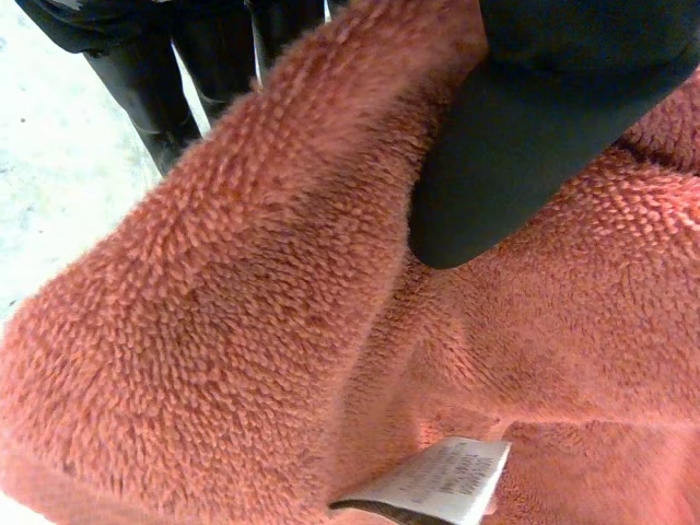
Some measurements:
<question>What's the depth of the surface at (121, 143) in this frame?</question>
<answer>The surface at (121, 143) sits about 58.1 centimeters away.</answer>
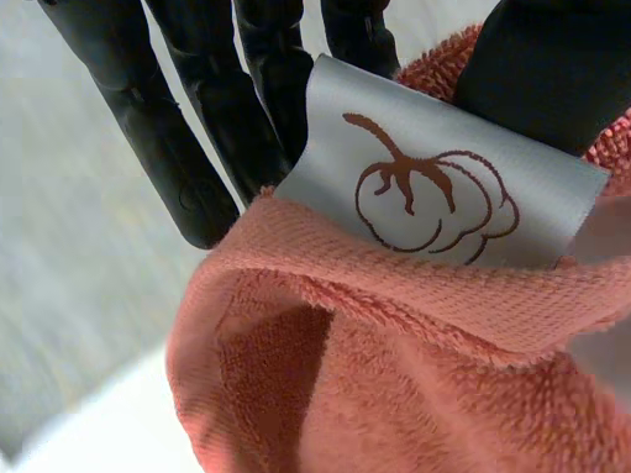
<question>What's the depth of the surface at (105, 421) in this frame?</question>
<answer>The surface at (105, 421) sits about 49.3 centimeters away.</answer>
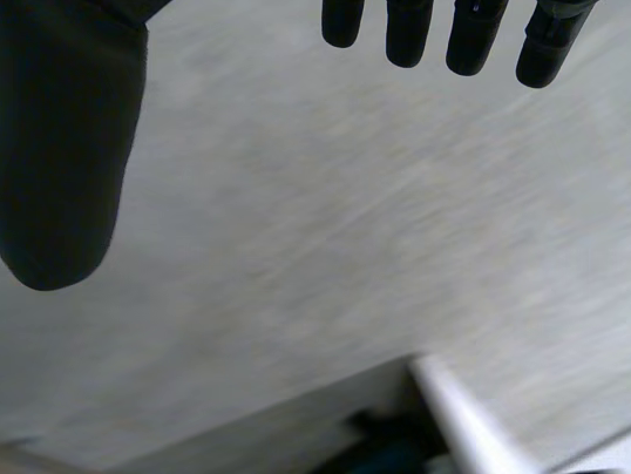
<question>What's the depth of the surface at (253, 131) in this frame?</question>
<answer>The surface at (253, 131) sits about 69.4 centimeters away.</answer>
